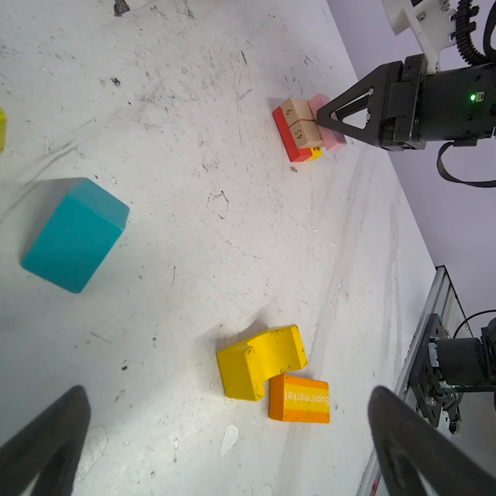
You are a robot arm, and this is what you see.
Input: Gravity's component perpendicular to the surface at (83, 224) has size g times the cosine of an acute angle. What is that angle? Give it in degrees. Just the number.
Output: 43
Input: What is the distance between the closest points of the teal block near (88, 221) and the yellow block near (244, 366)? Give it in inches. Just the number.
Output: 3.6
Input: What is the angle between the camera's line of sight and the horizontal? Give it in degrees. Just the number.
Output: 43
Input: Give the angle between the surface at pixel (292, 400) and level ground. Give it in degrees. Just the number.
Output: 1
